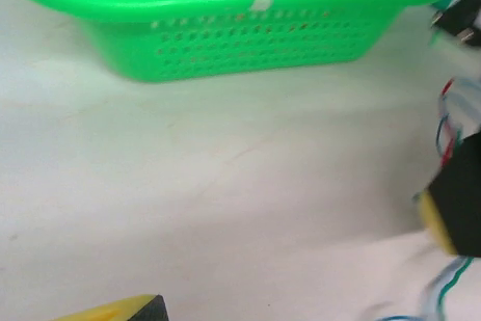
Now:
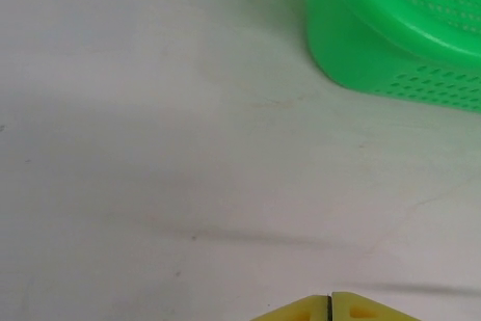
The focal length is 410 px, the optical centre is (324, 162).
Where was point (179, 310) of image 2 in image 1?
[8, 296]
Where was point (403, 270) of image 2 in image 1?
[228, 213]
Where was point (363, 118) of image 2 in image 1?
[169, 102]
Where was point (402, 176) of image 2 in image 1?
[216, 137]
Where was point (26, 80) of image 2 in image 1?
out of view
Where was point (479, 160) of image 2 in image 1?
[293, 106]
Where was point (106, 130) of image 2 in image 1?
out of view
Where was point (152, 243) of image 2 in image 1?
out of view
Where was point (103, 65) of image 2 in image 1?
out of view
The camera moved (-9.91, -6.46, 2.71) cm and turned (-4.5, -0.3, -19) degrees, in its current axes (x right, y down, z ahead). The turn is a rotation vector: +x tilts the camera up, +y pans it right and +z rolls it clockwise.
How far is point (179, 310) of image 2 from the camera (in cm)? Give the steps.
Match in image 1: (8, 296)
Lens distortion: too large to triangulate
Depth ≈ 16.9 cm
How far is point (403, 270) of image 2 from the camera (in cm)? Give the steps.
Match in image 1: (228, 213)
Lens distortion: small
Without the rotation = (228, 213) rotated by (4.5, 0.3, 19) degrees = (225, 148)
Parallax in x = 225 - 403 = -178 px
Pixels from centre = 225 - 324 = -99 px
Depth = (focal length × move right - pixels from centre × move ahead) / parallax = (410 × (-9.91) - (-99) × 2.71) / (-178) = (-4063.1 - (-268.29)) / (-178) = -3794.81 / (-178) = 21.3 cm
